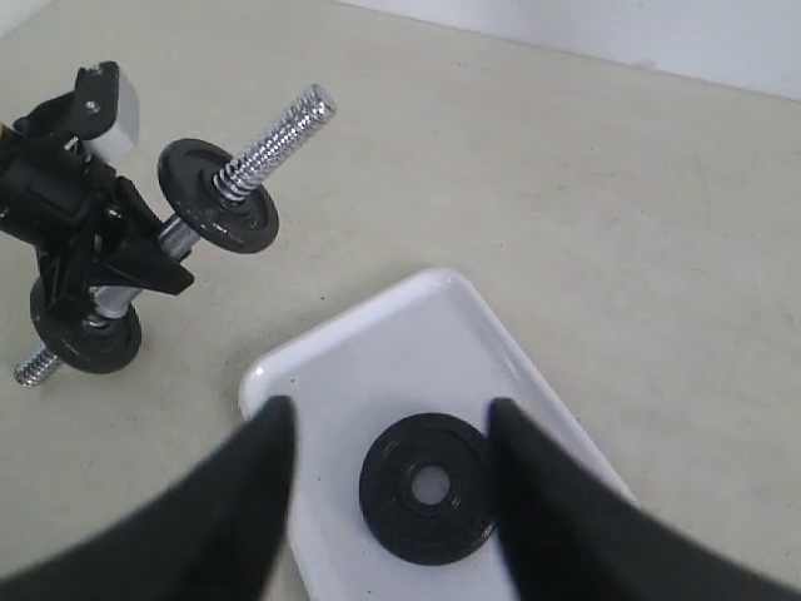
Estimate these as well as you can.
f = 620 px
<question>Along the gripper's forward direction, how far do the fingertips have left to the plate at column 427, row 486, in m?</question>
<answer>About 0.23 m along the axis.</answer>
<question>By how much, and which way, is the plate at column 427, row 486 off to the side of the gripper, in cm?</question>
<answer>Should be 2 cm right.</answer>
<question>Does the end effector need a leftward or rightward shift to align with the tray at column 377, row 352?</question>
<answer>From what I can see, left.</answer>
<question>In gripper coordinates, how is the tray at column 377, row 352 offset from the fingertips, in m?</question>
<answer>Shift 0.01 m left, 0.15 m down and 0.32 m forward.</answer>
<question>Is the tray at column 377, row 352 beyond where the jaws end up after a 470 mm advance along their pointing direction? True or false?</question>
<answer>False.</answer>
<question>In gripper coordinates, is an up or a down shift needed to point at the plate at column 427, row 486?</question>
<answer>It's down.</answer>
